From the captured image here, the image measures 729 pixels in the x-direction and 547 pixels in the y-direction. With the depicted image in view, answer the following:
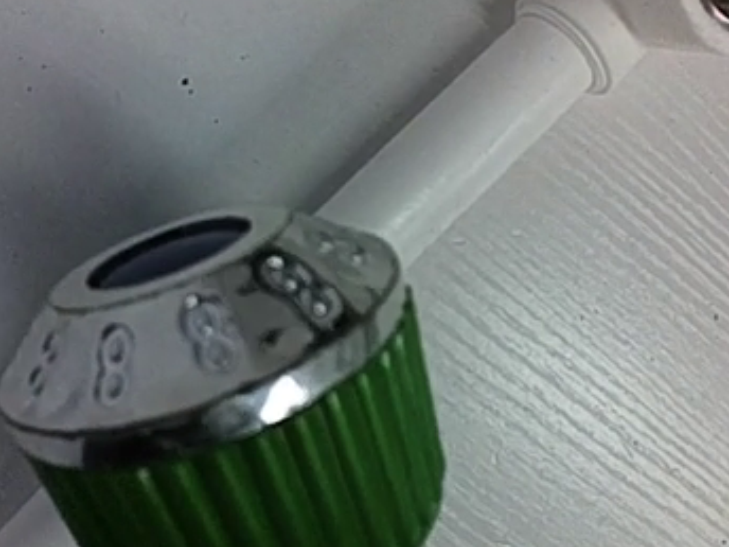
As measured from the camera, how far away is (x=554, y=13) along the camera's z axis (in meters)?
0.166

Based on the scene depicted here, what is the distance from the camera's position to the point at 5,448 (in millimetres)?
196

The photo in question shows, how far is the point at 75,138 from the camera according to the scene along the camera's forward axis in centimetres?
19.4

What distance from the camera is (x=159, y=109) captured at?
0.637ft

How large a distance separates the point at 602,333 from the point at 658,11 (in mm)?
92

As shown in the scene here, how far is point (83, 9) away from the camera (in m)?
0.192

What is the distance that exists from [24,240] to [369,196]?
0.103 m

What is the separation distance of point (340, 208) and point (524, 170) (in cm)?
5.6

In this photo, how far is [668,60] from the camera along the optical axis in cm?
19.7

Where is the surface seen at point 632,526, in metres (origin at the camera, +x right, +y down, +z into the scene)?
(0.083, 0.076, 0.202)

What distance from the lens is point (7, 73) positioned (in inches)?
7.57

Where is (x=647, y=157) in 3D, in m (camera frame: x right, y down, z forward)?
(0.083, -0.034, 0.198)

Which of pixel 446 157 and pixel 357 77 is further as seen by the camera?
pixel 357 77

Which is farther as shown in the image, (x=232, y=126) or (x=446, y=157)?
(x=232, y=126)

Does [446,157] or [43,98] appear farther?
[43,98]

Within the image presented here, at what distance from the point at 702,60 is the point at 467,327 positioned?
109 millimetres

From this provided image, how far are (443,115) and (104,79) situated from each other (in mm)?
98

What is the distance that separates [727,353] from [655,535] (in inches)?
2.36

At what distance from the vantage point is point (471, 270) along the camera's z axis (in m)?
0.198

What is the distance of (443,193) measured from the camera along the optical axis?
0.562 feet

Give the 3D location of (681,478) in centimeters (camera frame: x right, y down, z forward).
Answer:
(9.8, 6.2, 20.2)
